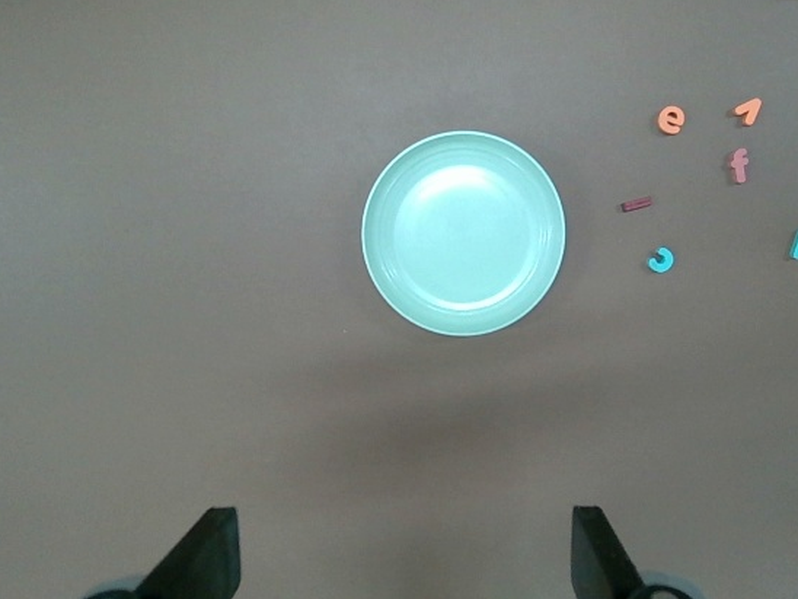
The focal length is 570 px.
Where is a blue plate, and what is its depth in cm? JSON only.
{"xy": [462, 232], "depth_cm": 56.7}
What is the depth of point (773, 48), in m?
0.542
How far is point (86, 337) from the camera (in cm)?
59.1
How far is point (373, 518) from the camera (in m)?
0.625
